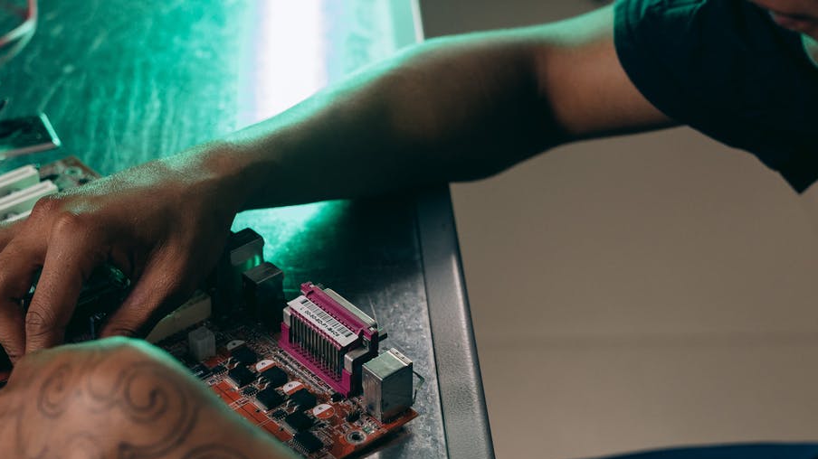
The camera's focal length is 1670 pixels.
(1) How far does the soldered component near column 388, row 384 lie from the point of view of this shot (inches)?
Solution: Approximately 27.9 inches.
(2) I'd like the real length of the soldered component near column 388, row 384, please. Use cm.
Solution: 3.1 centimeters end to end.
